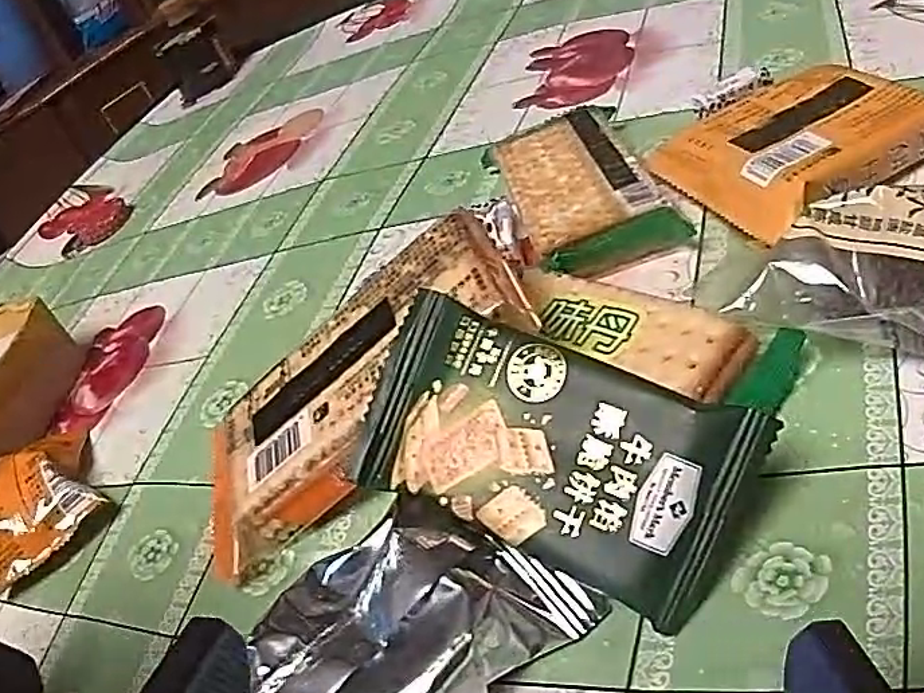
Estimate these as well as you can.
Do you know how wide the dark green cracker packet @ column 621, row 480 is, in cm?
Somewhere near 4.5 centimetres.
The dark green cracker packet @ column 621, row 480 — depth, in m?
Estimated at 0.179 metres.
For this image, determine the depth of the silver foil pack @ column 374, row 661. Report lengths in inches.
6.9 inches, roughly.
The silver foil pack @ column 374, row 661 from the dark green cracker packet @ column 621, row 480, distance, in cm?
6.8 centimetres
